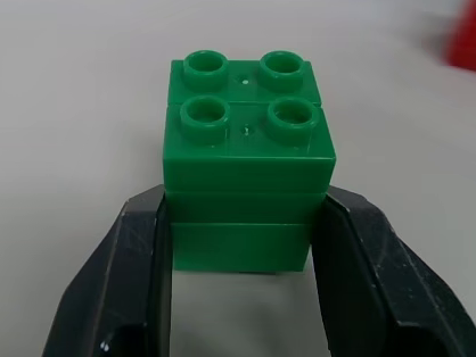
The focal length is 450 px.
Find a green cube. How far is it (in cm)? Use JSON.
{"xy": [247, 158], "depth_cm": 8.1}
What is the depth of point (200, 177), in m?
0.09
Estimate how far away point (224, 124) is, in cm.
8.3
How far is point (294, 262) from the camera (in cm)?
9.8
